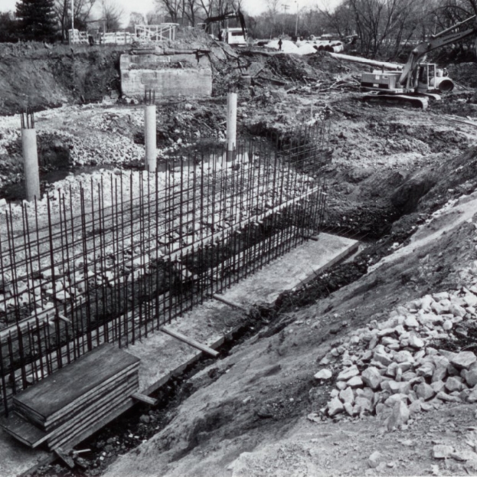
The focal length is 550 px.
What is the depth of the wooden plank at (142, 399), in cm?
619.5
